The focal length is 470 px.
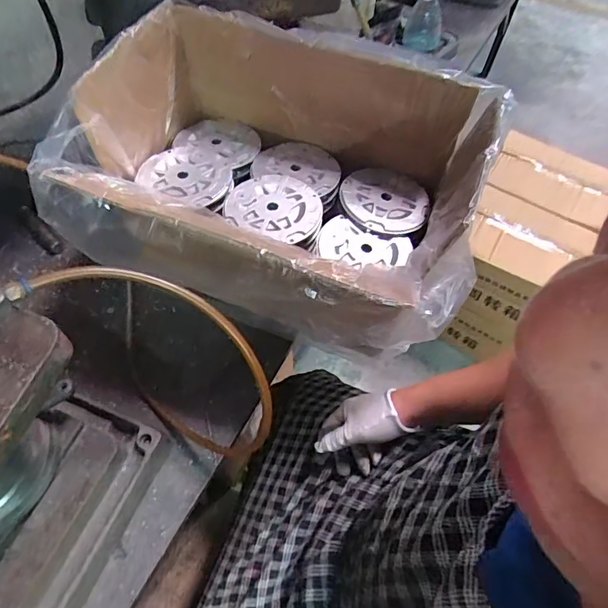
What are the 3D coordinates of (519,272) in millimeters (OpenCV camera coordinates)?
(517, -76, 1133)

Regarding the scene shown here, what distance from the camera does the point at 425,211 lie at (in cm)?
70.1

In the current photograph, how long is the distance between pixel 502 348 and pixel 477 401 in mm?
900

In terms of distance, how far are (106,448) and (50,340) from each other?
239 mm

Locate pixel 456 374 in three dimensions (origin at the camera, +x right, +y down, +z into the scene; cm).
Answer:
(17.6, 8.1, 54.7)

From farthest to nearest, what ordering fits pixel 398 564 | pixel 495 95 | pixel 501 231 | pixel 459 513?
pixel 501 231 → pixel 495 95 → pixel 398 564 → pixel 459 513

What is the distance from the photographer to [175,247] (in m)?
0.51

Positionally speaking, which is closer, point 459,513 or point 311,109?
point 459,513

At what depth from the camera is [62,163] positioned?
21.61 inches

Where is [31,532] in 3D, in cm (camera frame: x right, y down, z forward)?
(-32.1, 26.9, 55.7)

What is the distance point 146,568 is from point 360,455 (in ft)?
1.01

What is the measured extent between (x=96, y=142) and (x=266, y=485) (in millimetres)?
523

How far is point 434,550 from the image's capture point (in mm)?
315

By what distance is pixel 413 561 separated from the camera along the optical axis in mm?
325

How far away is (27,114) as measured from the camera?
105.8 cm

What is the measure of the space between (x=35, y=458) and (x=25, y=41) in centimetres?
109.7

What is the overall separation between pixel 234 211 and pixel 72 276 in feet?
0.92

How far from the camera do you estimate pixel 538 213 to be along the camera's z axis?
3.923ft

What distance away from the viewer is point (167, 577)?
90.0 centimetres

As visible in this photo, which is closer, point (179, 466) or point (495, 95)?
point (495, 95)

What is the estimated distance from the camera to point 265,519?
65.6cm

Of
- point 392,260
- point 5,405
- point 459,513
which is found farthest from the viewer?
point 392,260

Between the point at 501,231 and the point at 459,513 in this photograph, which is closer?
the point at 459,513
